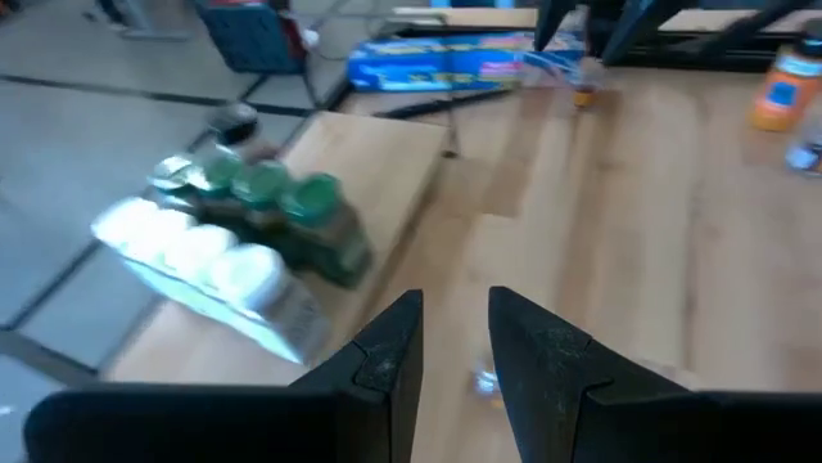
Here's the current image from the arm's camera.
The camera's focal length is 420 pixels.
Would shifting the gripper slightly leftward, as seen by the camera, bring it nearer to the jar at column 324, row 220?
1. no
2. yes
Answer: 2
Suppose the black lid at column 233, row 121 was the goal and the gripper had been traveling to the left as the camera sees it. Has it overshot or stopped short?
1. stopped short
2. overshot
Answer: 1
